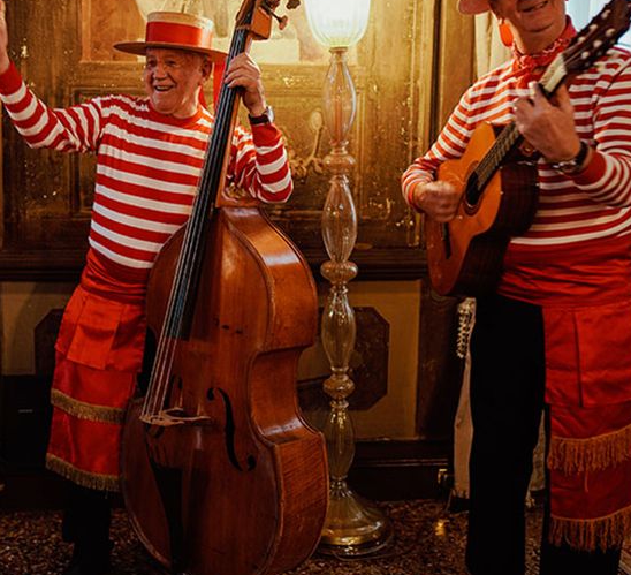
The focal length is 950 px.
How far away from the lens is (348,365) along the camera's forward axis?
3.12m

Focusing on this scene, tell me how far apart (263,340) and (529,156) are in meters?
0.71

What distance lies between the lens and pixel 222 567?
7.13 ft

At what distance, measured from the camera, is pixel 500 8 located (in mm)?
2225

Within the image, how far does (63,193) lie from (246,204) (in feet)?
3.44

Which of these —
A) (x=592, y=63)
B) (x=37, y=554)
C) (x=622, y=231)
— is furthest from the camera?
(x=37, y=554)

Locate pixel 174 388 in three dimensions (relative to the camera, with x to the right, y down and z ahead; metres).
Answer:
(-0.32, 0.23, 2.19)

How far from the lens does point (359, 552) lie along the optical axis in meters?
2.82

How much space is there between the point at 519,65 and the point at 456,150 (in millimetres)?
301

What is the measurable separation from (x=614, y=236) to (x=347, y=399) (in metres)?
1.40

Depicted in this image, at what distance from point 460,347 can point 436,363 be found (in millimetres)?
161

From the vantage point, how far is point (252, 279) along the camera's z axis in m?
2.09

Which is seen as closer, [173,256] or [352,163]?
[173,256]

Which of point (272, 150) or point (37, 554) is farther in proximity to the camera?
point (37, 554)

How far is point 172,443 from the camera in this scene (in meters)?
2.21

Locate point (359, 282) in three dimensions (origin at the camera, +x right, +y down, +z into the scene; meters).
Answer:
(0.15, -0.02, 3.23)

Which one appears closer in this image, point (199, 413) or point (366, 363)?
point (199, 413)

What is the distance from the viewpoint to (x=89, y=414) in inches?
96.0

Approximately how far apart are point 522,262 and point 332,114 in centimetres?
87

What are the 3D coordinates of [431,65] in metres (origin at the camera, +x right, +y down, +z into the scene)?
(0.38, -0.74, 3.14)

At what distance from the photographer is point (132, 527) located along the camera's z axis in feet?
7.72

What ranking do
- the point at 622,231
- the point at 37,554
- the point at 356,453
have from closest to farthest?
the point at 622,231 < the point at 37,554 < the point at 356,453

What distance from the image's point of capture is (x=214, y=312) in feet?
7.01
